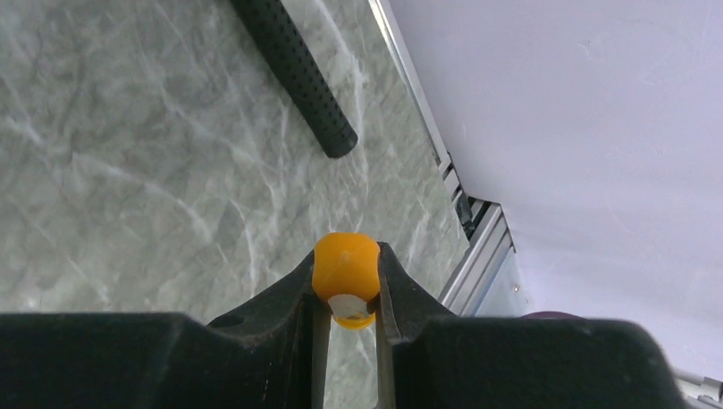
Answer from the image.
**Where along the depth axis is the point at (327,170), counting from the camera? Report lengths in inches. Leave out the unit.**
8.9

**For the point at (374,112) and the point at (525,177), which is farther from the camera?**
point at (525,177)

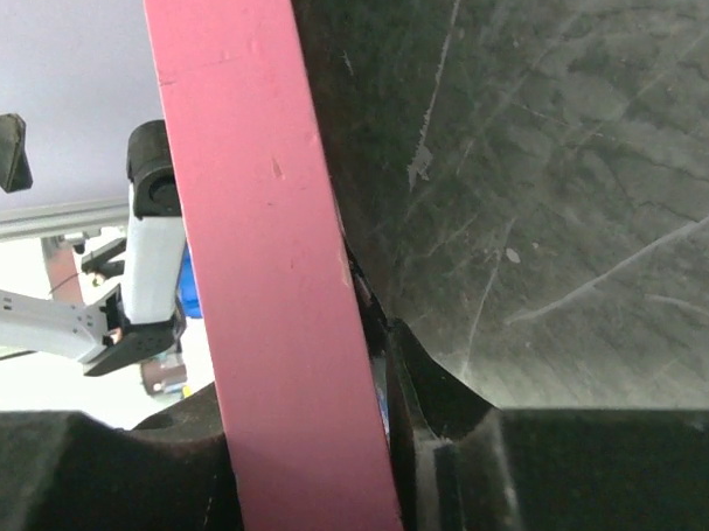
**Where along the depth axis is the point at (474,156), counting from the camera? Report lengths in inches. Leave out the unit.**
8.7

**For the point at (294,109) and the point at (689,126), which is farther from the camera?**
point at (689,126)

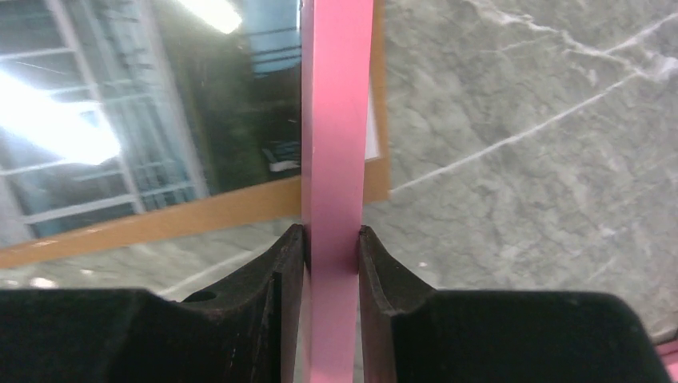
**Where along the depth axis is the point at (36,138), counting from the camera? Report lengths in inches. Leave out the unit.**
4.7

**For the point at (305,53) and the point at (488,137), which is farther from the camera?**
point at (488,137)

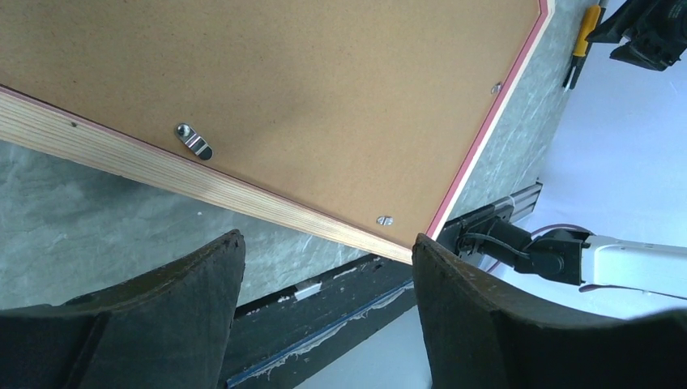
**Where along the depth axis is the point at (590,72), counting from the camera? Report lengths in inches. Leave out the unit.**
26.7

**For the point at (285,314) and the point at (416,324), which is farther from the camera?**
point at (416,324)

